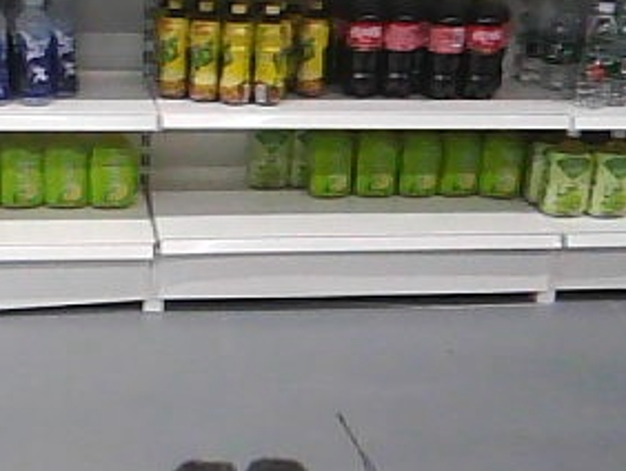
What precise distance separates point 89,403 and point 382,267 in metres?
0.776

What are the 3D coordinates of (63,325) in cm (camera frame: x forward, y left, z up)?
(228.1, 52.6, -19.0)

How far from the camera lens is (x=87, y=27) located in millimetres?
2545

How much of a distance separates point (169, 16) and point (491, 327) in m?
0.971

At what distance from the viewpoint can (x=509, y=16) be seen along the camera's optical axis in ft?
8.429

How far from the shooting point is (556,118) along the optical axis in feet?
8.180

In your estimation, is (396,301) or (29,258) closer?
(29,258)

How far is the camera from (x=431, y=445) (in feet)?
6.437

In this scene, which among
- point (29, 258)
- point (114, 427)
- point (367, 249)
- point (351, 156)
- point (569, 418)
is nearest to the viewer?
point (114, 427)

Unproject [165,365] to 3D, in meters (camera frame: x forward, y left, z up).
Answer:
(2.153, 0.292, -0.258)

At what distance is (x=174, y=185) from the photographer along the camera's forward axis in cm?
266.2

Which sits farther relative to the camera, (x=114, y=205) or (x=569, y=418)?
(x=114, y=205)

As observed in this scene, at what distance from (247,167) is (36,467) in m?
1.093

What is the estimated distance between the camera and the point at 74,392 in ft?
6.670

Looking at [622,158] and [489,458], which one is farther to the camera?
[622,158]

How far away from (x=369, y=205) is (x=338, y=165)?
12.1 centimetres

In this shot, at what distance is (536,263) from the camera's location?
2.558 metres

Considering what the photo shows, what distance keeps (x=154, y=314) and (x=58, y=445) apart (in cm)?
54.1

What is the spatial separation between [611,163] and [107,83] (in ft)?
3.830

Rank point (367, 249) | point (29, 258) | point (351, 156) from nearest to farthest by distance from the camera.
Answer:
point (29, 258), point (367, 249), point (351, 156)

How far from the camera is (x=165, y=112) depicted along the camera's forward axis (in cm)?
232.2

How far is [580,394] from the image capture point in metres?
2.182

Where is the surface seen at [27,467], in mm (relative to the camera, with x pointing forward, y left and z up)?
(1790, 473, -386)
